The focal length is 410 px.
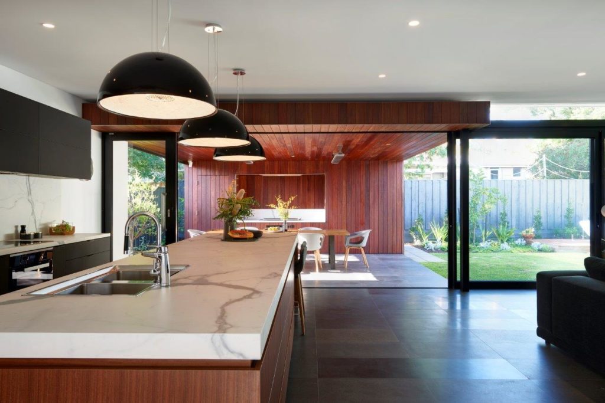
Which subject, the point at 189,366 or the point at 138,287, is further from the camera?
the point at 138,287

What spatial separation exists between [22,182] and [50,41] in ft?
5.56

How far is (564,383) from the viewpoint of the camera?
9.39ft

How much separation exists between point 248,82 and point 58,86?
7.62ft

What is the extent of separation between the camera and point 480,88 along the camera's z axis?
4980 millimetres

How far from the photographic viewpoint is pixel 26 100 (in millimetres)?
3916

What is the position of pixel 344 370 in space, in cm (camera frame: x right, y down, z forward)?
(32, 127, 308)

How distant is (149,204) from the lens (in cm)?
591

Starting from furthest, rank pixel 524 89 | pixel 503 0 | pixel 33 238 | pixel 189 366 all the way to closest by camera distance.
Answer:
pixel 524 89 > pixel 33 238 > pixel 503 0 > pixel 189 366

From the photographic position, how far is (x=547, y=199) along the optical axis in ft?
19.5

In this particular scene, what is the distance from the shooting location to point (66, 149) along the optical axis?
15.1ft

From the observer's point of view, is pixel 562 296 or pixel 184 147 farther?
pixel 184 147

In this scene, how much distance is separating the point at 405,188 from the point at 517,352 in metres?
7.26

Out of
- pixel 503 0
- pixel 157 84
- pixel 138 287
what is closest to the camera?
pixel 157 84

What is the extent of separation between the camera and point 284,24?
326 cm

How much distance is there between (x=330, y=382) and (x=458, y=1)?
282cm

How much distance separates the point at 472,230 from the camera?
5.86 meters

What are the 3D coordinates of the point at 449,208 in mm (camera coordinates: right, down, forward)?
(2124, 102, 5922)

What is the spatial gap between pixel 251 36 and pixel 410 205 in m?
7.96

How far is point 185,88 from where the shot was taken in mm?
1712

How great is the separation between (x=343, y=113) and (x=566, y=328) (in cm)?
339

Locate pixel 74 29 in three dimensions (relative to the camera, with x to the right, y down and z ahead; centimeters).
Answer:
(-186, -140, 334)
